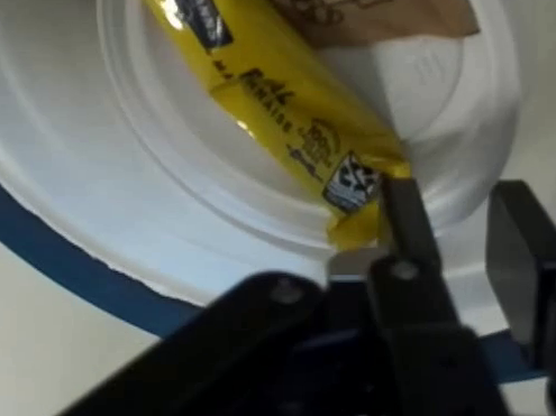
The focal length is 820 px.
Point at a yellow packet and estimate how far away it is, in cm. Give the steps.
Pixel: (256, 67)
Opposite edges: (199, 82), (280, 17)
Apparent size = sqrt((280 - 199)**2 + (82 - 17)**2) = 104 px
Actual size ~ 2.0 cm
Depth = focal length * actual size / apparent size = 820 * 2.0 / 104 = 15.8 cm
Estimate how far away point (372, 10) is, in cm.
15.3
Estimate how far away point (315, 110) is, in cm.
16.6
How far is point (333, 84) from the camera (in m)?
0.168
